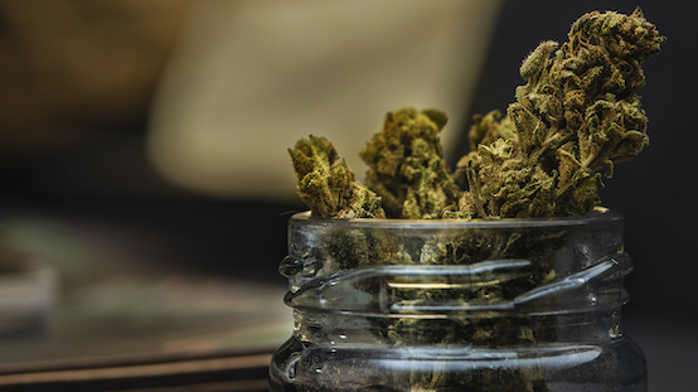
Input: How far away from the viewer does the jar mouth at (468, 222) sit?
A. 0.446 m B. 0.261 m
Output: B
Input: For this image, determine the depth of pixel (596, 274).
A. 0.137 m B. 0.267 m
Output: B
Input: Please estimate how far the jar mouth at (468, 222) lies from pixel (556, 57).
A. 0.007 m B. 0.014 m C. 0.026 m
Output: C
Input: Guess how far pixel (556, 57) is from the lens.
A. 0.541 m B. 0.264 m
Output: B
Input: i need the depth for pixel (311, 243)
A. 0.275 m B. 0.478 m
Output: A
